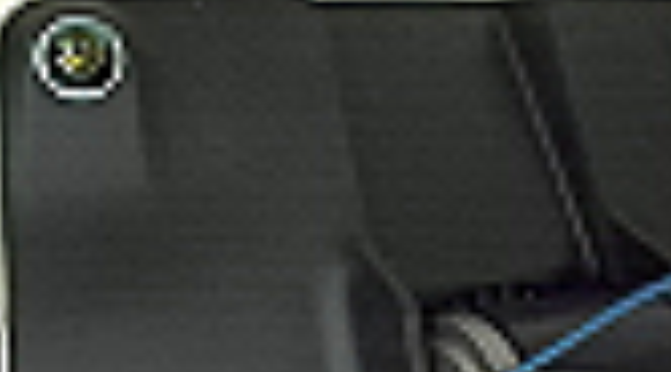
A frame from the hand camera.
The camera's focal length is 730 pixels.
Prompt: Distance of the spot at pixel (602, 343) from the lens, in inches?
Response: It's roughly 16 in from the lens.

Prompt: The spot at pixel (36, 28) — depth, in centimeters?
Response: About 44 cm.

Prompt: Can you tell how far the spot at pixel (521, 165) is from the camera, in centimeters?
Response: Close to 58 cm.

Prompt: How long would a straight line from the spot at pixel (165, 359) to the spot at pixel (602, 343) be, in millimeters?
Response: Around 240 mm, point to point.

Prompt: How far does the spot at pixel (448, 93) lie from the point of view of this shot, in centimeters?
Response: It's about 57 cm away.

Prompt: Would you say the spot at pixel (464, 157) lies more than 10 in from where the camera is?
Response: yes

